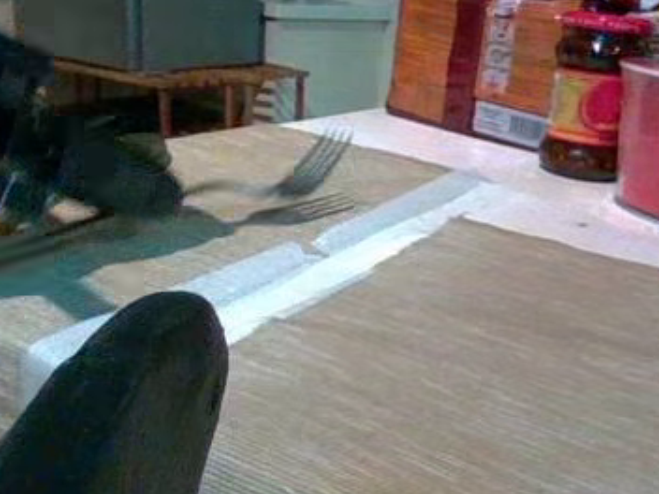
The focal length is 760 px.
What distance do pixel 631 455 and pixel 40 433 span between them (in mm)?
165

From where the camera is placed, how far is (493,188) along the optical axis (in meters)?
0.451

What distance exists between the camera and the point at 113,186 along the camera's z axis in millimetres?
277

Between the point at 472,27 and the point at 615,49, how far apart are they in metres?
0.136

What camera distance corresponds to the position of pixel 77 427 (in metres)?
0.068

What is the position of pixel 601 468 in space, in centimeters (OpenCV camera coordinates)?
(6.9, 5.6, 18.4)

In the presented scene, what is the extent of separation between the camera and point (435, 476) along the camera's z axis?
7.08 inches

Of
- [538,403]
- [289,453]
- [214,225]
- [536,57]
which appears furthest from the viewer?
[536,57]

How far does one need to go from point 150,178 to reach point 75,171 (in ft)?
0.097

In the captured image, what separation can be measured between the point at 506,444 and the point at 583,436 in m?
0.023

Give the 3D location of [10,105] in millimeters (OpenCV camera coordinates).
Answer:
(-99, -44, 246)

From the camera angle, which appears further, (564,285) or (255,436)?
(564,285)

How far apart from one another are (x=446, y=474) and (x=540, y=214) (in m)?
0.257

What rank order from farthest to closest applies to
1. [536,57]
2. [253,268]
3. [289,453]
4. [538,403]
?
[536,57], [253,268], [538,403], [289,453]

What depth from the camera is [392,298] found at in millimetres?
278

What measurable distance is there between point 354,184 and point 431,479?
26.4cm

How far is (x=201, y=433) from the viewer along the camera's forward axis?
0.093 m

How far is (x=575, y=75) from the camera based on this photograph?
1.575ft

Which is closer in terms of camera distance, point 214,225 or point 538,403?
point 538,403

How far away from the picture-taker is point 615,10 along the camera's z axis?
51.4 centimetres

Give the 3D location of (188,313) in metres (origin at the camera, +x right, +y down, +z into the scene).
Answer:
(-0.017, 0.008, 0.092)

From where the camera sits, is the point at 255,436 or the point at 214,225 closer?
the point at 255,436

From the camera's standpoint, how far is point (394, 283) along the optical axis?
0.294 metres
